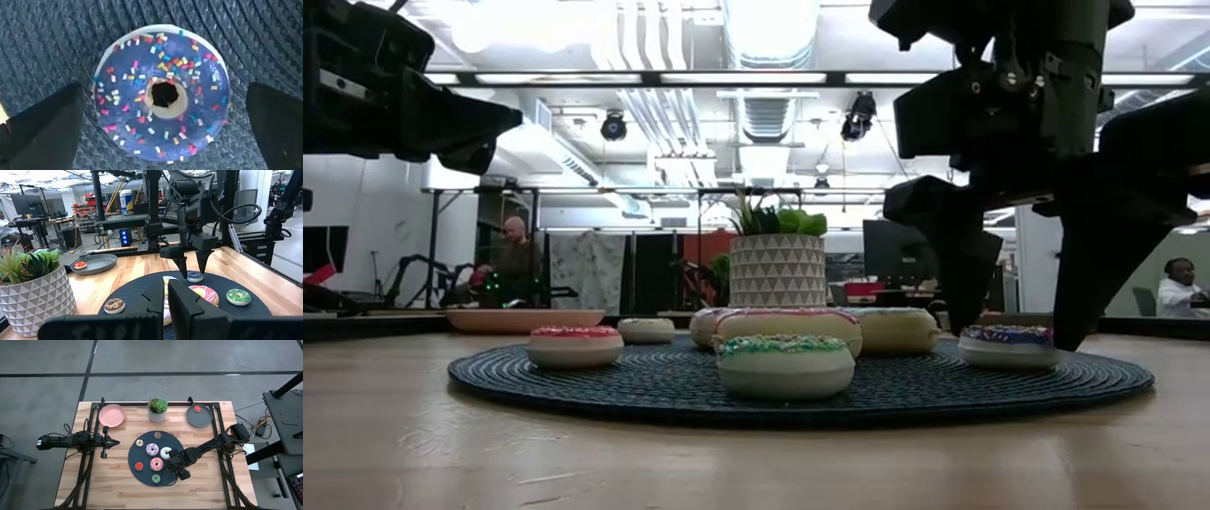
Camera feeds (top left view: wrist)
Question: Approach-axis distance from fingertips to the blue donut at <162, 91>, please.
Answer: 5 millimetres

